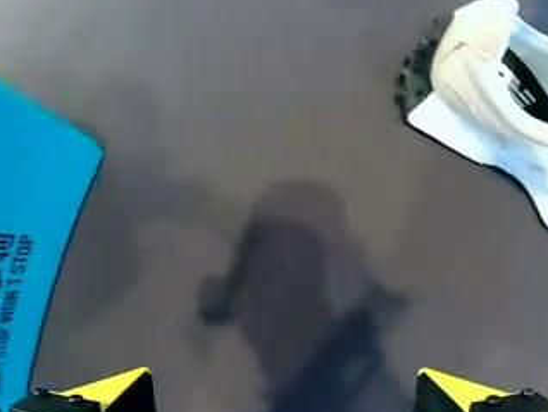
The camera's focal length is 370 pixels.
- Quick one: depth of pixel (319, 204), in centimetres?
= 26.1
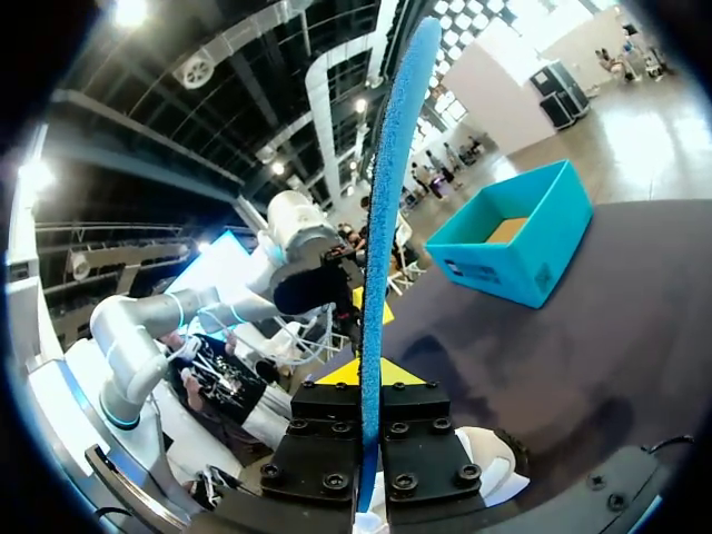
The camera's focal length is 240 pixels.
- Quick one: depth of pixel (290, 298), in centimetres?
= 28.0
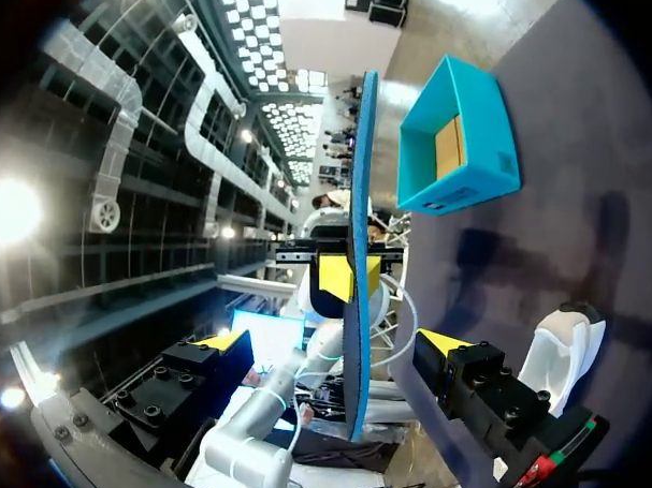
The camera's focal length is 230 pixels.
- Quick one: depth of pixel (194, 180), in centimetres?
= 530.9
